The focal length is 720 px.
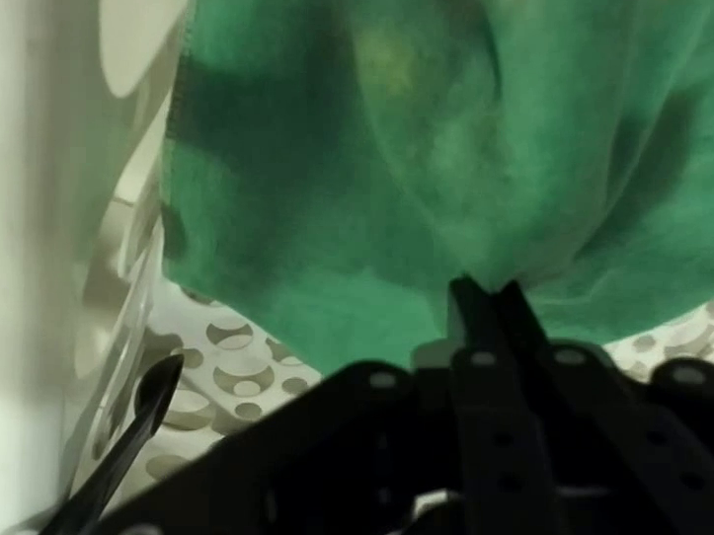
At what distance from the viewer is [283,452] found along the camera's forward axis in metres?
0.102

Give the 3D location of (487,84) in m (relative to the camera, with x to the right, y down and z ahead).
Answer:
(0.031, -0.044, 0.172)

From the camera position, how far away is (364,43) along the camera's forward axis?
0.169 m

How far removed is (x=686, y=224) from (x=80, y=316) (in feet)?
0.489

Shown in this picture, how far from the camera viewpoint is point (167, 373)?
0.905 feet

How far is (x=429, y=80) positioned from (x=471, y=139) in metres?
0.017

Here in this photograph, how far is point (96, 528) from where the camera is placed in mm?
89

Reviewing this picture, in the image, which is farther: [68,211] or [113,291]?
[113,291]

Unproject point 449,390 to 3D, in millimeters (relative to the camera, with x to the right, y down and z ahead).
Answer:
(15, 20, 120)

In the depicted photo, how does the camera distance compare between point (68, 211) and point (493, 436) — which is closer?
point (493, 436)

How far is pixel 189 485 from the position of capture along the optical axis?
9.6 cm

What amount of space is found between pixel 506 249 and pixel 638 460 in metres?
0.084

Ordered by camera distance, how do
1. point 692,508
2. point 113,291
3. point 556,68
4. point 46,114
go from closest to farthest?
point 692,508, point 46,114, point 556,68, point 113,291

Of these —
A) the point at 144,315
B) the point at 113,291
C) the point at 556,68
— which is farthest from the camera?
the point at 144,315

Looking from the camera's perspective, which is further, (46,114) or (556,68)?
(556,68)

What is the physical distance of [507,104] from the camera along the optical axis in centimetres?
17.1

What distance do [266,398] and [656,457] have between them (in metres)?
0.240

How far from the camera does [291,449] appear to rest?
10.3cm

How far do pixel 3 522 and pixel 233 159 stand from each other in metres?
0.105

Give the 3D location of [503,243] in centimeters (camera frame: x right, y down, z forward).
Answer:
(3.5, -0.6, 17.3)

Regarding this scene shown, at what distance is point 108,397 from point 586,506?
6.62 inches

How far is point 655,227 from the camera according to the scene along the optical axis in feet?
0.611

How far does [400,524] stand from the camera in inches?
4.79
